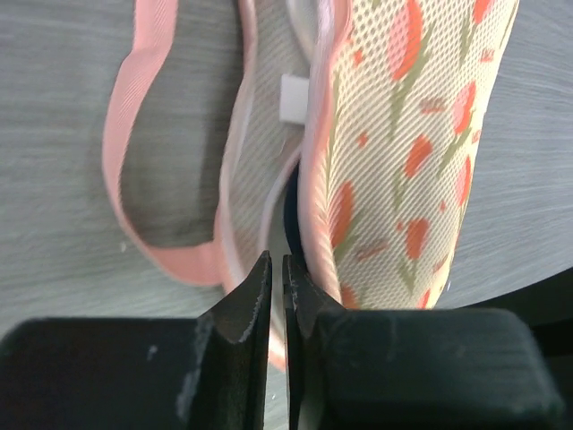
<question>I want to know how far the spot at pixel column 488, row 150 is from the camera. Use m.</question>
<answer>0.316 meters</answer>
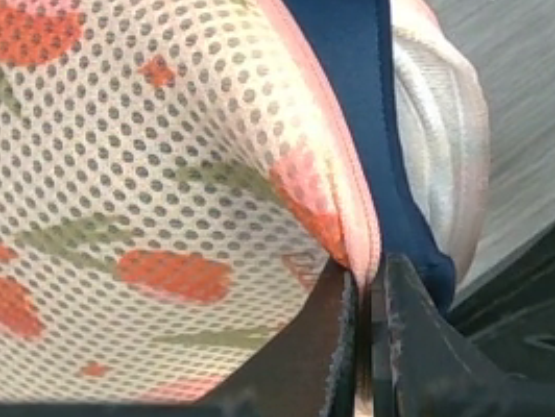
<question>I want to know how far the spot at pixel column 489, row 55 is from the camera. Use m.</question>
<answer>0.316 meters</answer>
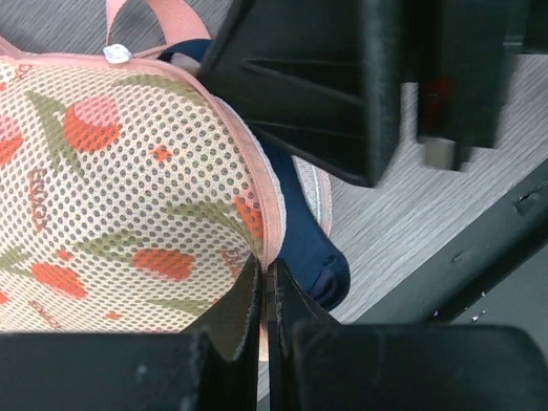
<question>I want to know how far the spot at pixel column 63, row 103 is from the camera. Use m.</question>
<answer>0.159 meters</answer>
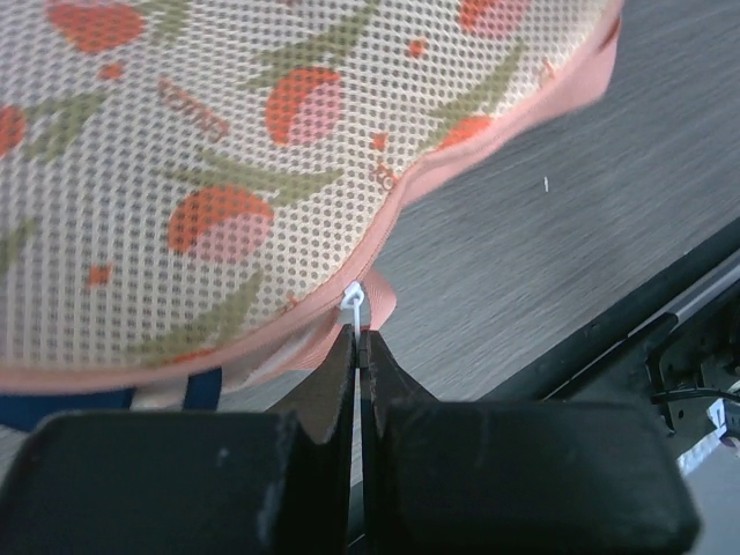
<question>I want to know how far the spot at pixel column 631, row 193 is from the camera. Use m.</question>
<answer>0.301 meters</answer>
